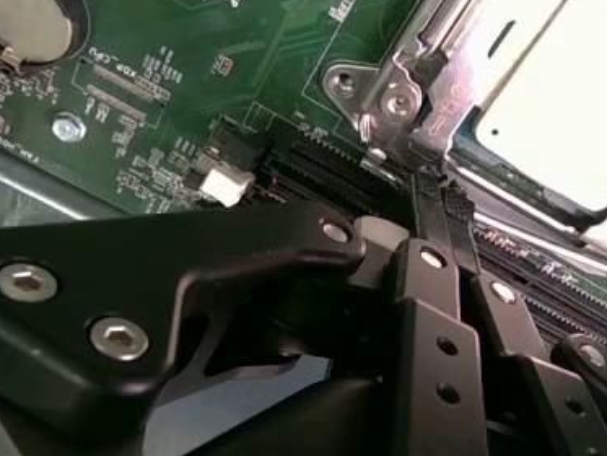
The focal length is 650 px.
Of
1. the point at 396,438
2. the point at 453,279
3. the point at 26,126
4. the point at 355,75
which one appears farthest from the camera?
the point at 26,126

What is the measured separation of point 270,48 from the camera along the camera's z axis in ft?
0.483

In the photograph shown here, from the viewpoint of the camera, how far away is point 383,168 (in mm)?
156

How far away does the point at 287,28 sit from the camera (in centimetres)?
14.4

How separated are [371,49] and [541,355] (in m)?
0.076

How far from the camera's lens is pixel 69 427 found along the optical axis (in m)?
0.070

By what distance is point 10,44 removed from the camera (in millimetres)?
152

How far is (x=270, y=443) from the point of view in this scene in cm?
7.4

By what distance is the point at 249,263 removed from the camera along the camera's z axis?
95 millimetres

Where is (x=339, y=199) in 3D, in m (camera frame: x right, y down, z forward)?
(0.009, -0.007, 0.161)

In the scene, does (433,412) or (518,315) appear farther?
(518,315)

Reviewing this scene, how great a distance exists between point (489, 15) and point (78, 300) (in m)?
0.096

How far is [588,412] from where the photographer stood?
88 millimetres

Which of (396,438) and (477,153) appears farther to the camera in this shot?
(477,153)

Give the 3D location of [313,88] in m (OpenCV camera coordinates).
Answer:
(0.003, -0.032, 0.150)

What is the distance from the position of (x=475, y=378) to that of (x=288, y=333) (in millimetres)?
36

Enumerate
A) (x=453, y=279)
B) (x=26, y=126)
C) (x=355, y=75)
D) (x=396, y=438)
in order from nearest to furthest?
(x=396, y=438) → (x=453, y=279) → (x=355, y=75) → (x=26, y=126)

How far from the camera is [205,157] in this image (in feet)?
0.533

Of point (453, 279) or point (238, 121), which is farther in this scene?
point (238, 121)

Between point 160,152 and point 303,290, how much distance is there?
0.075 m

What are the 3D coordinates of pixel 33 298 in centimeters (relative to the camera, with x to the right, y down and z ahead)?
(-3.0, 0.8, 7.4)

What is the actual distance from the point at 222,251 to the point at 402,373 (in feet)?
0.103

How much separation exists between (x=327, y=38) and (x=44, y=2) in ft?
0.199
